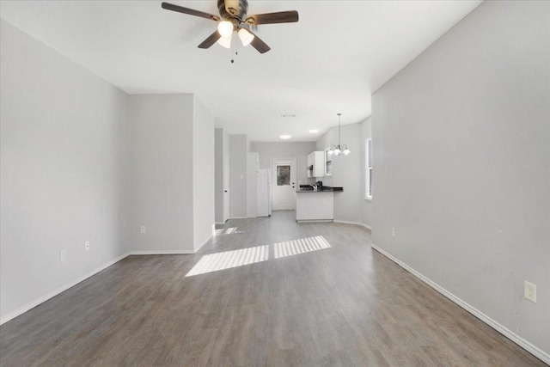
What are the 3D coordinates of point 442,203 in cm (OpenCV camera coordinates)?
(173, 21, 262)

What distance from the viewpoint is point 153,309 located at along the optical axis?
2.36 metres

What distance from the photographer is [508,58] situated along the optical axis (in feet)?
6.16

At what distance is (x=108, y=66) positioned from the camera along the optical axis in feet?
10.4

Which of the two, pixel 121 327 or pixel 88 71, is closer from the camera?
pixel 121 327

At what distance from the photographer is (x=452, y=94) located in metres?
2.45

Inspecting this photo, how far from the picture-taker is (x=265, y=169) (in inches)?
327

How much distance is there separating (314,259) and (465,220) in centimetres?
202

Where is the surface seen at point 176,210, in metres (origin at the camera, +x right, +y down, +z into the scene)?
(-1.62, 0.44, 4.17)

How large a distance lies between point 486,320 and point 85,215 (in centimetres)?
434

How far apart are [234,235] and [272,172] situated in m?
4.62

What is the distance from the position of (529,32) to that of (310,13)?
1.58 metres

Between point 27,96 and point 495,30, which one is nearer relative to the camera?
point 495,30

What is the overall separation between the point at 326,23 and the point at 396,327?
270 cm

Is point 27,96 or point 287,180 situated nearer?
point 27,96

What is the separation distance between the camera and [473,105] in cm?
221

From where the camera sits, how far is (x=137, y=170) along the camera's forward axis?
13.6ft

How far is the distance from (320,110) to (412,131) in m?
2.45

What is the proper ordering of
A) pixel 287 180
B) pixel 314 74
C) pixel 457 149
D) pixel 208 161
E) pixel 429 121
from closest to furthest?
1. pixel 457 149
2. pixel 429 121
3. pixel 314 74
4. pixel 208 161
5. pixel 287 180

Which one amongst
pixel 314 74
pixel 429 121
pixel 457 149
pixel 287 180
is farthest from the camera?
pixel 287 180

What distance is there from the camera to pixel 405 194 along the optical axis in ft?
11.0

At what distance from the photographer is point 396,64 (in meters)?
3.18

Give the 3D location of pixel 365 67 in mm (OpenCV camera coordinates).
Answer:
(1171, -1499, 3268)
